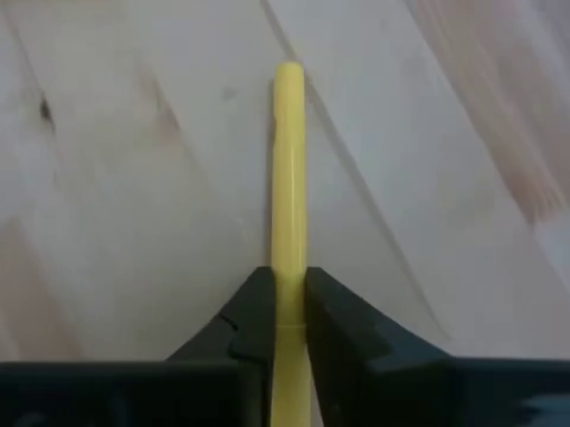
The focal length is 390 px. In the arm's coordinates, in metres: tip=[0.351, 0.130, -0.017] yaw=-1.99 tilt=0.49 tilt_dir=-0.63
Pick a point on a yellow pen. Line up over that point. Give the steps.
Yellow pen: pixel (289, 178)
Going straight down, the gripper lands at: (285, 281)
Gap right in the image ≈ 0.000 m
Gap up in the image ≈ 0.029 m
Image right, in the arm's axes = (cos(yaw), sin(yaw)) = (cos(-1.99), sin(-1.99)) = (-0.407, -0.913)
Image up, in the arm's axes = (-sin(yaw), cos(yaw)) = (0.913, -0.407)
Move = gap right * image right + gap up * image up = 0.000 * (-0.407, -0.913) + 0.029 * (0.913, -0.407) = (0.026, -0.012) m
Goal = tip + move = (0.351, 0.130) + (0.026, -0.012) = (0.377, 0.118) m
Length of the move = sqrt(0.026^2 + (-0.012)^2) = 0.029 m
Lined up to begin with (within 0.02 m)? 0.029 >= 0.02, so no
